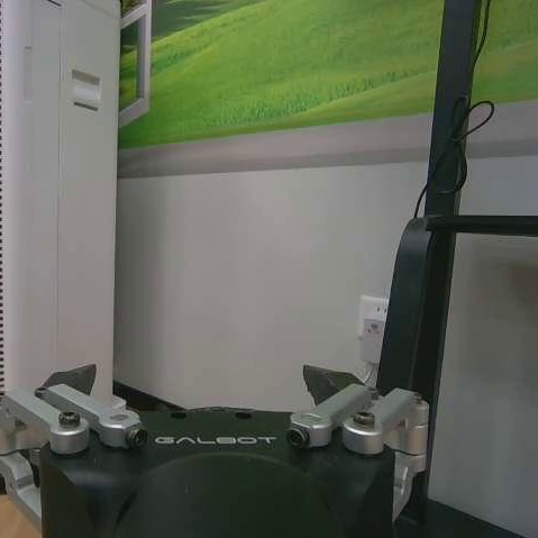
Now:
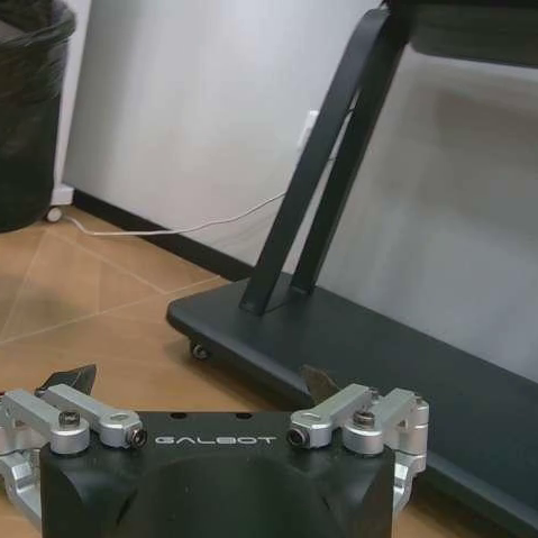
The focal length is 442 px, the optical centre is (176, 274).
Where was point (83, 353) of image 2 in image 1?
out of view
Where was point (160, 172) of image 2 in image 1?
[211, 366]
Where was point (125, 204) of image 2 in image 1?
[181, 400]
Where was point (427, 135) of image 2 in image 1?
[509, 313]
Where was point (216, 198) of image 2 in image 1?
[278, 392]
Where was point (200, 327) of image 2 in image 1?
out of view
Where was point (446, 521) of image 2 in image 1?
out of view
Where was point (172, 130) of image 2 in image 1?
[216, 323]
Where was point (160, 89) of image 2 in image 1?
[196, 283]
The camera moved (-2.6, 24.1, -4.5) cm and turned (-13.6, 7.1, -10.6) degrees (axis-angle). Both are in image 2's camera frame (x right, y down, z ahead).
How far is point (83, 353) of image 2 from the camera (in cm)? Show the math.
Match in image 1: out of view, so can't triangulate
Depth: about 65.7 cm
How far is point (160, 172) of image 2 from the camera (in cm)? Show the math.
Match in image 1: (211, 366)
Lens distortion: small
Corrected for the turn = (211, 366) rotated by (13.6, -7.1, 10.6) degrees = (148, 260)
Parallax in y = 260 - 172 = 88 px
Pixels from centre = 260 - 274 = -14 px
Depth = (focal length * move down - pixels from centre * move ahead) / parallax = (442 * 24.1 - (-14) * (-4.5)) / 88 = (10652.2 - 63) / 88 = 10589.2 / 88 = 120.3 cm
